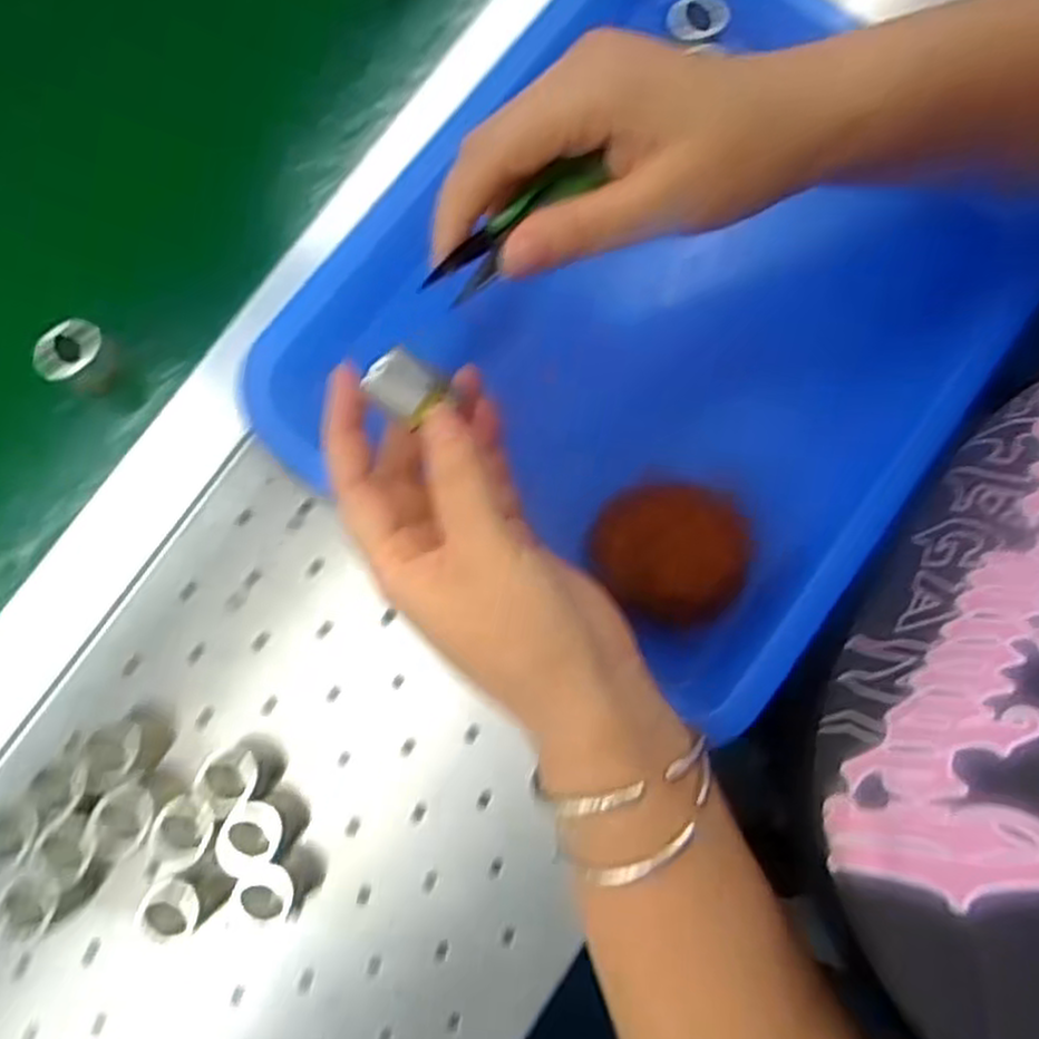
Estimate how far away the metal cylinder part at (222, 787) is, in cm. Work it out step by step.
Endpoints: (197, 793), (253, 751)
Physical size ≈ 2.8 cm
Size in pixels = √((253 − 197)² + (793 − 751)²) = 70 px
Focal length ≈ 830 px
Distance = focal length × physical size / size in pixels = 830 × 2.8 / 70 = 33.2 cm
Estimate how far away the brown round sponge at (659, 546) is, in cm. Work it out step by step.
Endpoints: (587, 555), (752, 555)
Physical size ≈ 7.2 cm
Size in pixels = 752 − 587 = 165 px
Distance = focal length × physical size / size in pixels = 830 × 7.2 / 165 = 36.2 cm
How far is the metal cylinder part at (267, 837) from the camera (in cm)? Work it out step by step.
Endpoints: (245, 801), (245, 874)
Physical size ≈ 2.9 cm
Size in pixels = 874 − 801 = 73 px
Distance = focal length × physical size / size in pixels = 830 × 2.9 / 73 = 33.0 cm
